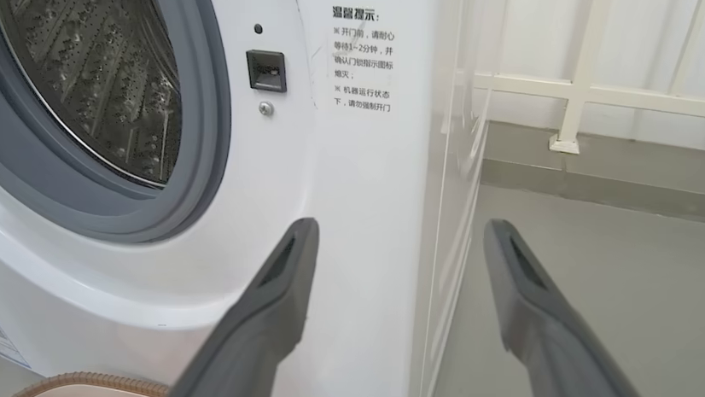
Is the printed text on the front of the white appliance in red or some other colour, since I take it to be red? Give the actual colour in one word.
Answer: Black
what is distance of point [428, 143] to the camera
Answer: 20.9 cm
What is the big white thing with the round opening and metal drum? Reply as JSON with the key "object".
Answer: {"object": "washing machine"}
distance from camera to point [699, 238]?
Answer: 84.4 cm
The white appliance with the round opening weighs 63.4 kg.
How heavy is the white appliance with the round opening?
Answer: 63.4 kg
Is the white railing near [610, 95] nearer to the camera than point [141, 310], or the other way round?
Answer: point [141, 310]
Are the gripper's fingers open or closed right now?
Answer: The gripper is open.
